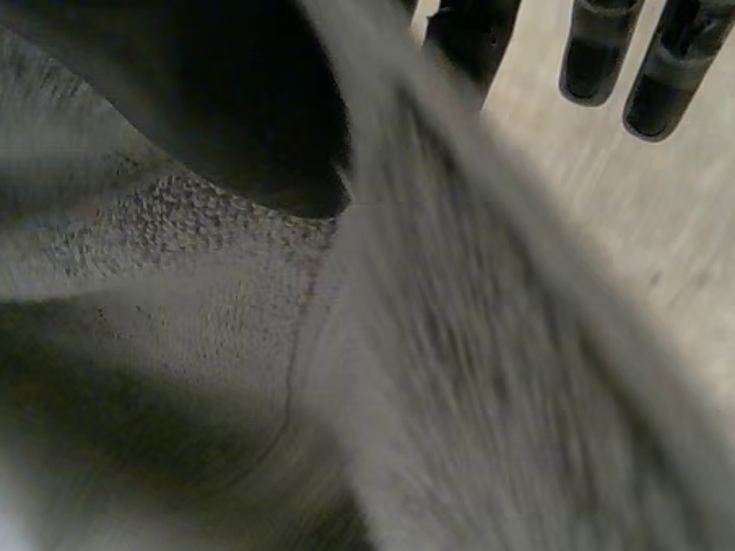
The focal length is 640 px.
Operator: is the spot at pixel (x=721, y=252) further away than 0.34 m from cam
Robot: Yes
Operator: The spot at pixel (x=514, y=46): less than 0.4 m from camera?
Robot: No
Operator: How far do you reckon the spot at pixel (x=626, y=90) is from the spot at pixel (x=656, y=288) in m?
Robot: Roughly 0.190 m
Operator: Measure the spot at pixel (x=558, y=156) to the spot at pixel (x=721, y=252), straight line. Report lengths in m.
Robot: Roughly 0.177 m
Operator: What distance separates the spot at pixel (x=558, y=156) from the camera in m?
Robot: Roughly 0.630 m
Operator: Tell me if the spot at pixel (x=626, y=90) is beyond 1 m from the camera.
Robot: No
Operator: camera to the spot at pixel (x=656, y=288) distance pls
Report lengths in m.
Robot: Roughly 0.578 m
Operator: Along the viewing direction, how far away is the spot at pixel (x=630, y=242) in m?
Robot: Roughly 0.591 m
